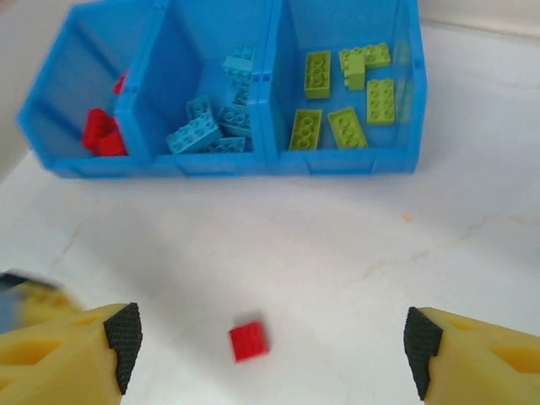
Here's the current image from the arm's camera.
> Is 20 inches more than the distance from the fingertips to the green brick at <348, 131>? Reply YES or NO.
YES.
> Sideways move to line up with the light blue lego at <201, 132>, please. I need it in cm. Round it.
For the light blue lego at <201, 132>: 9 centimetres left.
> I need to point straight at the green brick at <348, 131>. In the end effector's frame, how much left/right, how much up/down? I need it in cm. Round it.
To center the green brick at <348, 131> on the tool axis, the gripper moves 9 centimetres right and 3 centimetres down.
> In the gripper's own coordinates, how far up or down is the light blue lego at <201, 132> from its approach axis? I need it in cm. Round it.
The gripper's vertical error to the light blue lego at <201, 132>, expressed in its own frame, is 3 centimetres down.
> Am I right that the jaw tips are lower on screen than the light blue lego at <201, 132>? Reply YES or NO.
YES.
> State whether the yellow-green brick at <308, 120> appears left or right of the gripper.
I'd say right.
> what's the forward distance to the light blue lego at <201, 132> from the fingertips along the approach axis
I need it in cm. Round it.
It's 33 centimetres.
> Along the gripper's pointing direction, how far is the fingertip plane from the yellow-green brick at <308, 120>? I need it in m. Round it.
Around 0.34 metres to go.
